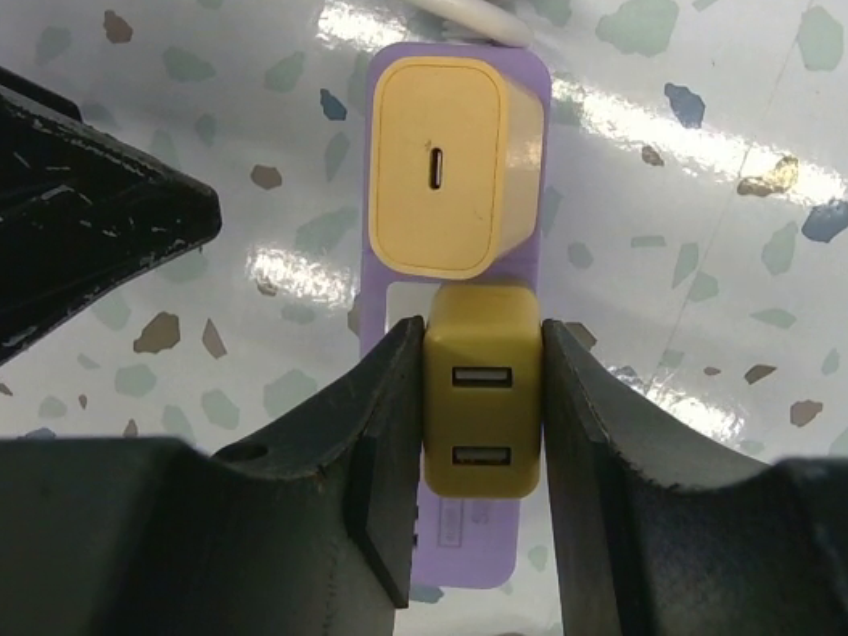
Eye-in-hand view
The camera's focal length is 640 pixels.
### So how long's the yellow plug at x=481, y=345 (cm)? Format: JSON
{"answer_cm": 5}

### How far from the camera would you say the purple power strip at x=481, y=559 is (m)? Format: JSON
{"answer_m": 0.18}

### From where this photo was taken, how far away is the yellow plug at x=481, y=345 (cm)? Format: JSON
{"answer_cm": 13}

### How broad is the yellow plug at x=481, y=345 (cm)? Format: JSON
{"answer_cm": 2}

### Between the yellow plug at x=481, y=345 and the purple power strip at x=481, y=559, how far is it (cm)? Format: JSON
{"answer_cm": 9}

